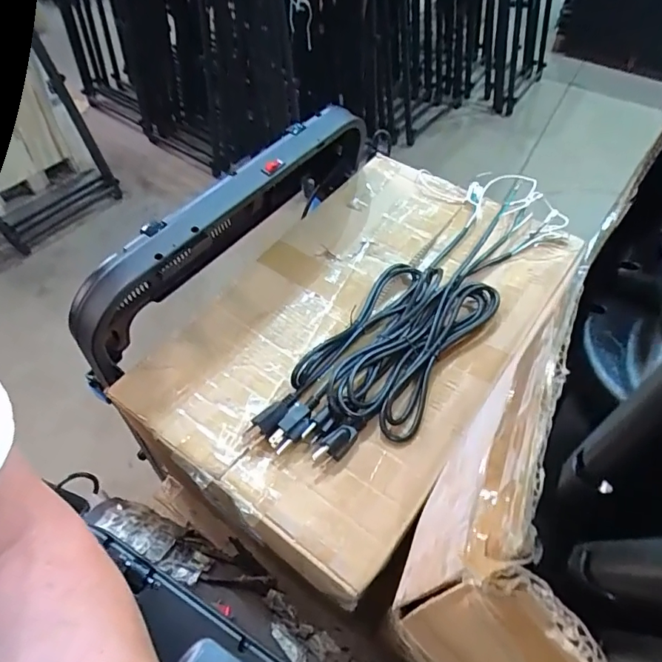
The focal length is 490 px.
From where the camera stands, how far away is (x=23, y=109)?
1.904m

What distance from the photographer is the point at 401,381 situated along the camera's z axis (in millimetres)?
546

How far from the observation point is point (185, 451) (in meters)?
0.495

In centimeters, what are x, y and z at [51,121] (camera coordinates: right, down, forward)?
(-115.8, -86.6, 201.4)

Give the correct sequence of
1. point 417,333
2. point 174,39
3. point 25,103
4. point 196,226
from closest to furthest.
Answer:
point 196,226
point 417,333
point 25,103
point 174,39

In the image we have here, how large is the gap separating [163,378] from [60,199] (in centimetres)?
208.7

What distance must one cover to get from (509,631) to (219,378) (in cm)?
40.5

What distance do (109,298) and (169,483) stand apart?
351 millimetres

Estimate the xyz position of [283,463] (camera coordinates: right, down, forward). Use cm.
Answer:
(-4.8, 13.4, 49.2)

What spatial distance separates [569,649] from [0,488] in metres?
0.319

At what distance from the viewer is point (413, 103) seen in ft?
7.902

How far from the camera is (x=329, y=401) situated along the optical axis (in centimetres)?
51.3

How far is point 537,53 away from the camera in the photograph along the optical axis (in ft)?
7.912

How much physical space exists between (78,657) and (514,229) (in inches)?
25.69

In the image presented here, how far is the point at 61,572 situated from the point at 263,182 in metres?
0.432

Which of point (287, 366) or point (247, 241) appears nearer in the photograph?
point (287, 366)

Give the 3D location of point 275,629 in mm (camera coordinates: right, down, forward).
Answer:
(-53, 282, 461)

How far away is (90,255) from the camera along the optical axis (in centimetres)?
200.5

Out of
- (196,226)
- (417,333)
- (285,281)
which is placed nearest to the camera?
(196,226)

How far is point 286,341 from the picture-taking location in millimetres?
581

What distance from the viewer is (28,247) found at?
1.970m

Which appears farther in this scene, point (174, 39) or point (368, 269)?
point (174, 39)
